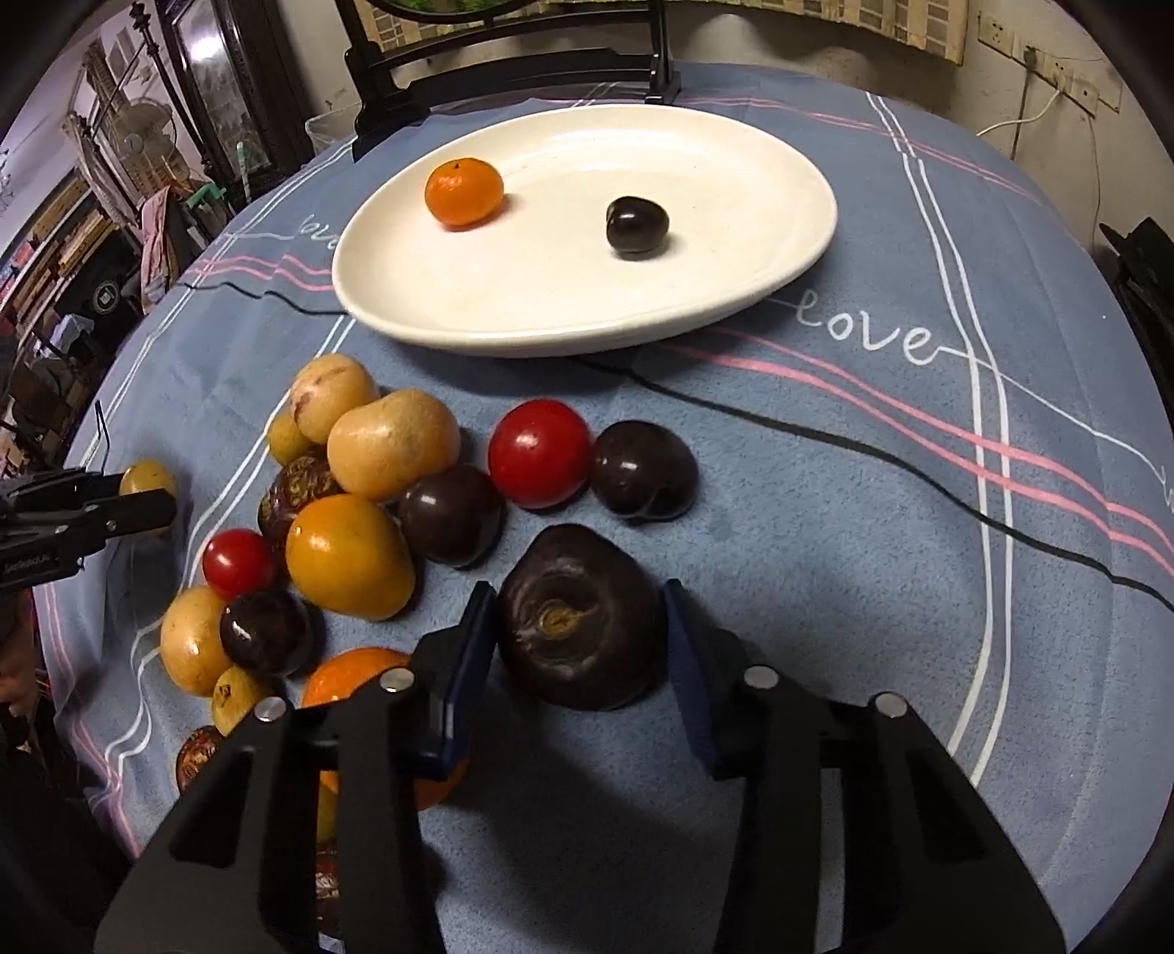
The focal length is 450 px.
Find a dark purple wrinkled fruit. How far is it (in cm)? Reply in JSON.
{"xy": [642, 468], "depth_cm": 11.9}
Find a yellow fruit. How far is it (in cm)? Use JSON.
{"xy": [348, 558], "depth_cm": 11.3}
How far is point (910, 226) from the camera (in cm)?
17.7
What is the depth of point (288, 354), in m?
0.211
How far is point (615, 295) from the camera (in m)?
0.175
